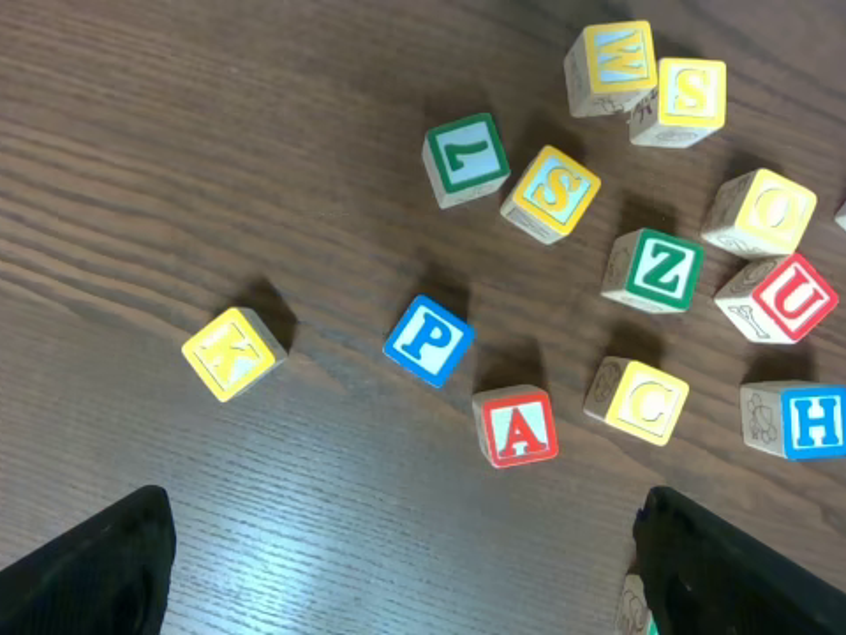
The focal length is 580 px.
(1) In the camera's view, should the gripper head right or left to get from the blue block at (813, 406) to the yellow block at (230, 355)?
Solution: left
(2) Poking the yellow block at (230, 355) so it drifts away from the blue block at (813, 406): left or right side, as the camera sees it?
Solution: right
